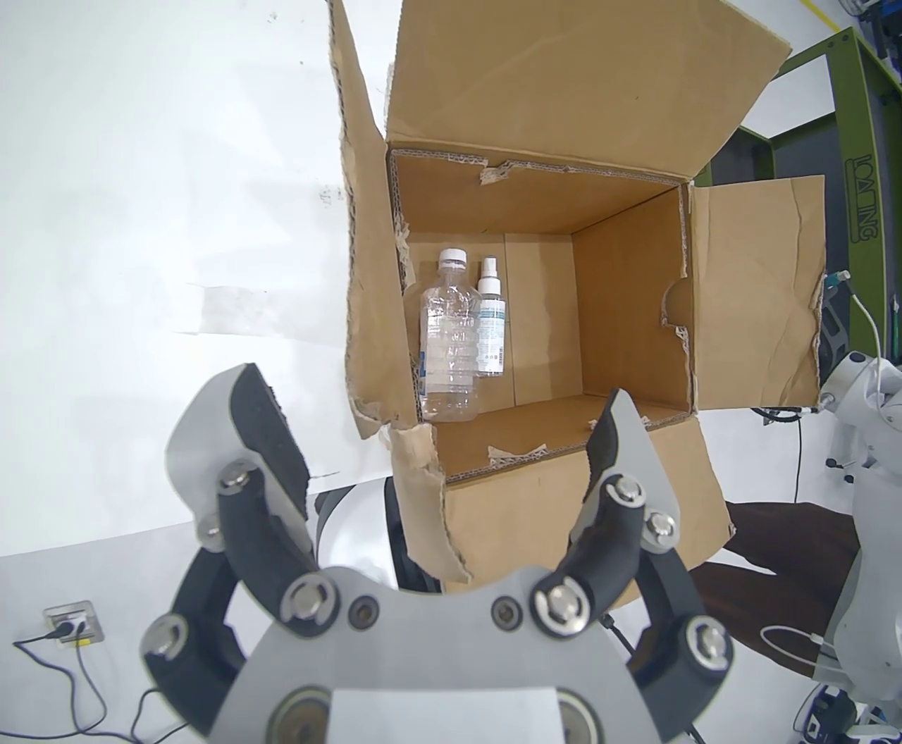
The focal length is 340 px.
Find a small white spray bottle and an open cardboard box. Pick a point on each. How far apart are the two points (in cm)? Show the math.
Small white spray bottle: pixel (490, 321), depth ≈ 37.4 cm
Open cardboard box: pixel (628, 303), depth ≈ 39.4 cm
Gap in the image plane ≈ 17.0 cm
Depth gap = 39.4 - 37.4 = 2.0 cm
Distance = √(gap in the image plane² + depth gap²) = √(17.0² + 2.0²) = 17.1 cm
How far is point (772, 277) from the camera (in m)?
0.314
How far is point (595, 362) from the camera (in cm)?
45.3
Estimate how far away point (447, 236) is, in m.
0.390
